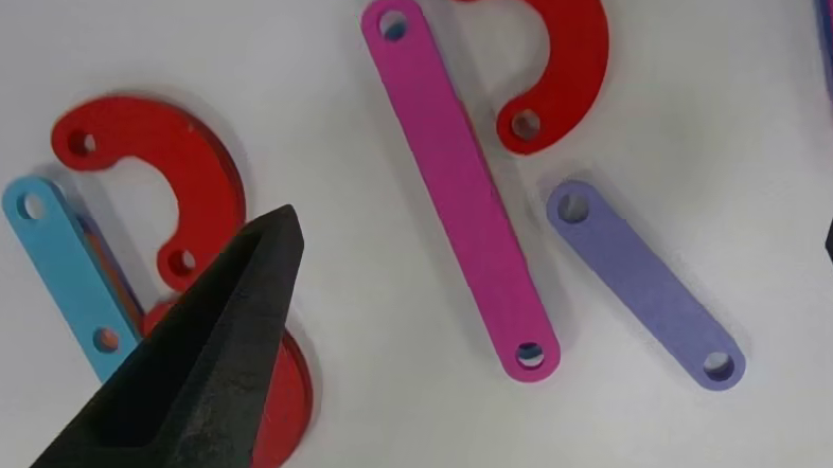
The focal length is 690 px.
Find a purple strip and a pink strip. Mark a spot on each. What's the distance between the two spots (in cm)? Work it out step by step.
Purple strip: at (647, 286), depth ≈ 22.3 cm
Pink strip: at (461, 189), depth ≈ 21.6 cm
Difference across the image ≈ 6.7 cm
Depth difference = 22.3 − 21.6 = 0.7 cm
Straight-line distance = √(difference across the image² + depth difference²) = √(6.7² + 0.7²) = 6.7 cm
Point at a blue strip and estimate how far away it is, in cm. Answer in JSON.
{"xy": [67, 275], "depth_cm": 22.9}
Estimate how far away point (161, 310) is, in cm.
23.2
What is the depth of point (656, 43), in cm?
21.3
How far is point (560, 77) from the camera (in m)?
0.212
